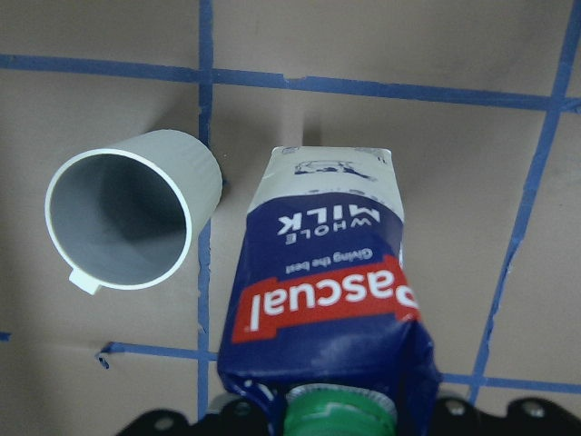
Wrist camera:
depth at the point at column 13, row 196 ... 33 centimetres
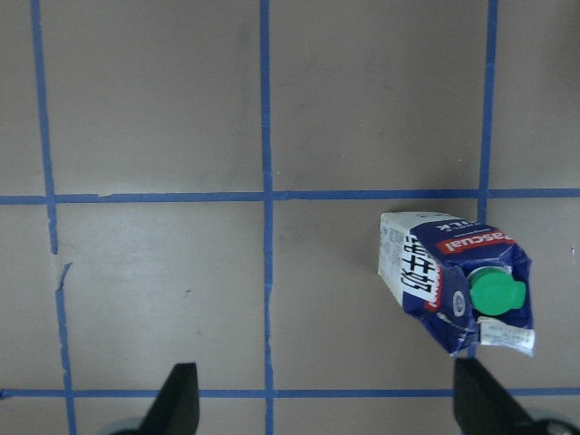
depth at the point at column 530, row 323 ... 29 centimetres
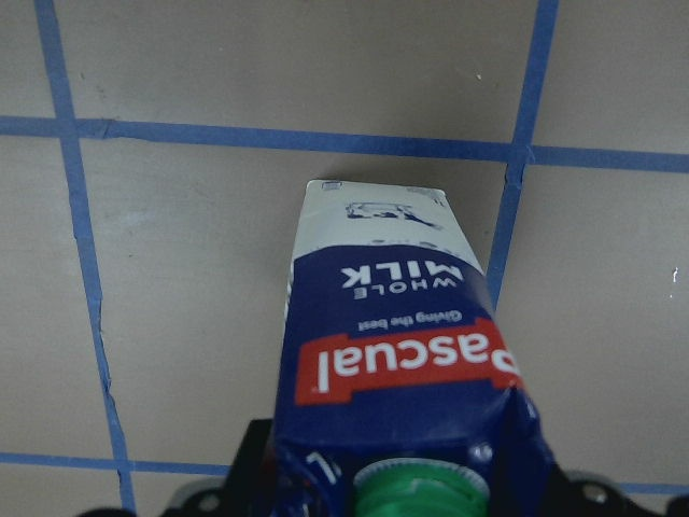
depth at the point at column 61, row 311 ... 31 centimetres
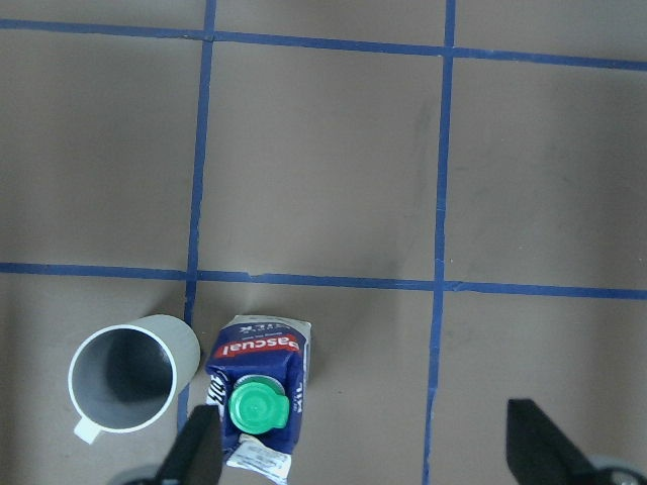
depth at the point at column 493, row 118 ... 48 centimetres
